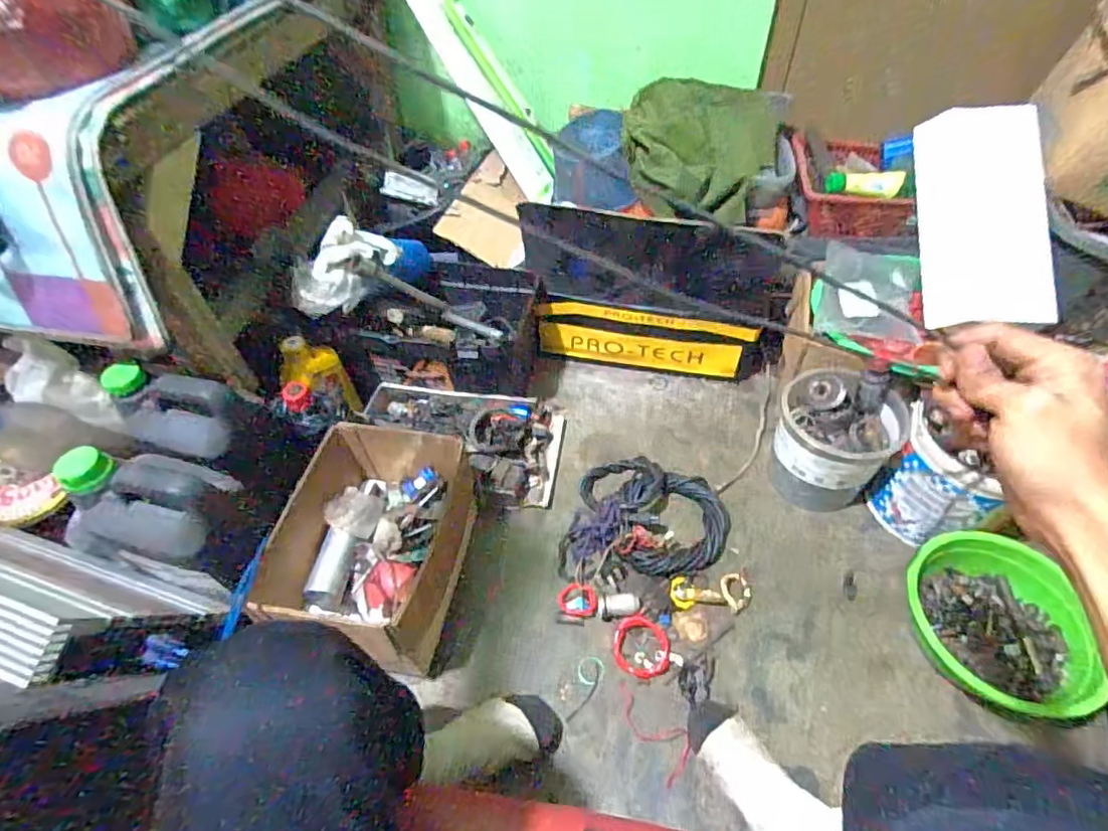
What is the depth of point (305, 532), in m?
0.74
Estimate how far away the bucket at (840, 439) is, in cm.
87.4
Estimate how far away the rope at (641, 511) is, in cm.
88.2
